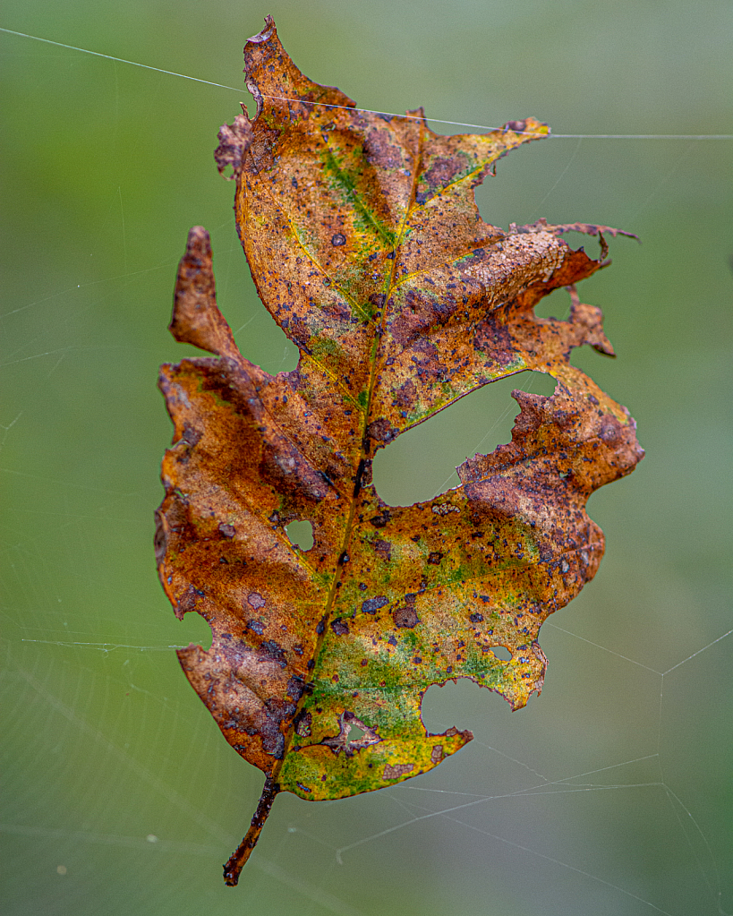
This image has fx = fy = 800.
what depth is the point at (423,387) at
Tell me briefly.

I'd say 9.9 cm.

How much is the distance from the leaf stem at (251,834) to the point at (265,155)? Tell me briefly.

Just about 8.0 cm.

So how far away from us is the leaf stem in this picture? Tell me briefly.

The camera is 9.2 cm from the leaf stem.

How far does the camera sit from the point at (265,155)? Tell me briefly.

Around 9.7 cm.

